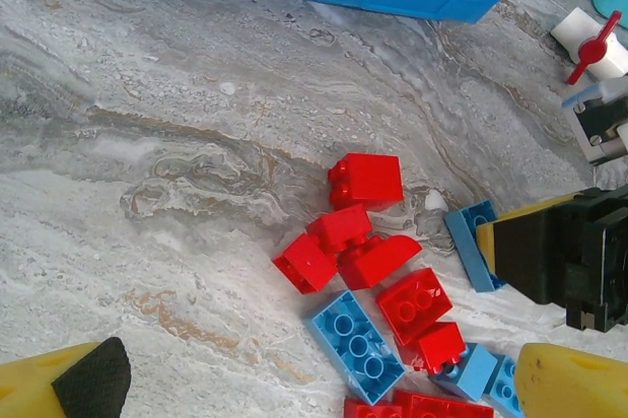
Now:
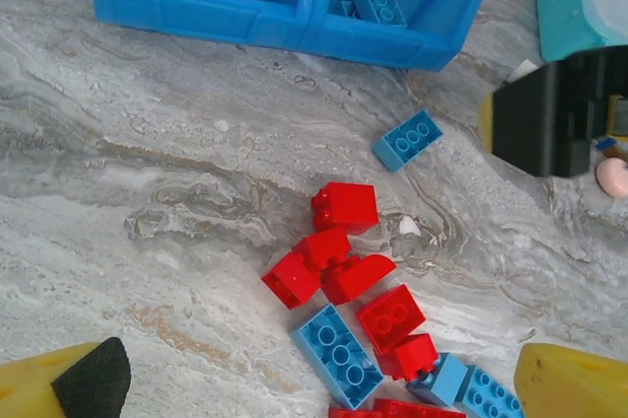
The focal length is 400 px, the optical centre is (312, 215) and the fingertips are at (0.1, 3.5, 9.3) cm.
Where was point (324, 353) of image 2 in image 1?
[341, 343]
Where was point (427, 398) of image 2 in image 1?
[452, 390]
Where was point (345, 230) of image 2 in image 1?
[365, 207]
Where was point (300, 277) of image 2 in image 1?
[315, 262]
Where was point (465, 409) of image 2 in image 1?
[492, 402]
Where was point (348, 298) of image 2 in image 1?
[367, 284]
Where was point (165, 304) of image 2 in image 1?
[167, 290]
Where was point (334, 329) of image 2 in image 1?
[351, 317]
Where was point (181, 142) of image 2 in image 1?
[182, 108]
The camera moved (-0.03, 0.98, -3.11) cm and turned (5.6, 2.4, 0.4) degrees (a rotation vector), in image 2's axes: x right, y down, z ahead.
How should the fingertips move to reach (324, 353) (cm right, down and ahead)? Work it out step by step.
Same point in image 1: (341, 343)
Lens distortion: small
With the camera's turn undone = (341, 343) rotated by (-5.6, -2.4, -0.4) degrees = (326, 387)
Shift in y = 387 - 353 = 34 px
Pixels from centre = 387 - 215 = 172 px
Depth = (focal length × move down - pixels from centre × move ahead) / shift = (400 × 0.98 - 172 × (-3.11)) / 34 = (392 - (-534.92)) / 34 = 926.92 / 34 = 27.3 cm
Right of the camera = (x - centre x) × depth / focal length = (324 - 312) × 27.3 / 400 = 0.8 cm
Down from the camera = (y - centre y) × depth / focal length = (353 - 215) × 27.3 / 400 = 9.4 cm
From the fingertips = (right, down, depth) - fingertips = (0.8, 9.4, 27.3) - (0.1, 3.5, 9.3) = (0.7, 5.9, 18.0) cm
Between the fingers? no
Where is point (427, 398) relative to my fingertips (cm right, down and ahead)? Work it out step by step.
Same point in image 1: (452, 390)
Lens distortion: small
With the camera's turn undone = (452, 390) rotated by (-5.6, -2.4, -0.4) degrees = (441, 435)
Shift in y = 435 - 398 = 37 px
Pixels from centre = 435 - 215 = 220 px
Depth = (focal length × move down - pixels from centre × move ahead) / shift = (400 × 0.98 - 220 × (-3.11)) / 37 = (392 - (-684.2)) / 37 = 1076.2 / 37 = 29.1 cm
Right of the camera ≈ 8.5 cm
Down from the camera ≈ 13.5 cm
From the fingertips = (right, down, depth) - fingertips = (8.5, 13.5, 29.1) - (0.1, 3.5, 9.3) = (8.4, 10.0, 19.8) cm
Between the fingers? no
